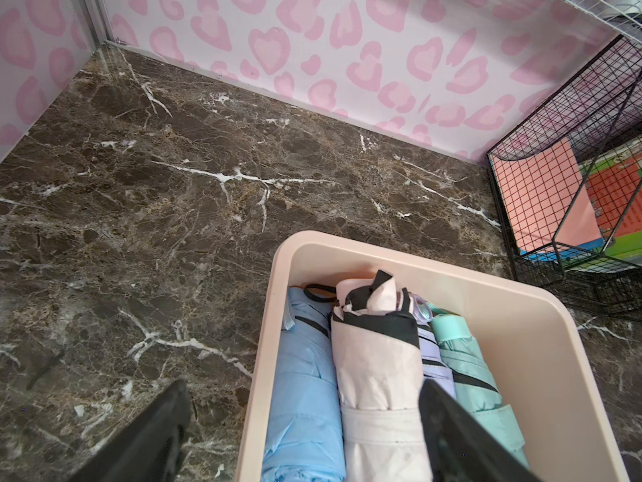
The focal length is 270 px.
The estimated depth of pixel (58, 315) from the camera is 262 mm.
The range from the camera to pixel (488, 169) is 599 mm.
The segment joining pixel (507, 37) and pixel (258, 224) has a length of 470 mm.
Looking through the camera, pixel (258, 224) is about 379 mm away.
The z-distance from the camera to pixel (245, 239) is 364 mm.
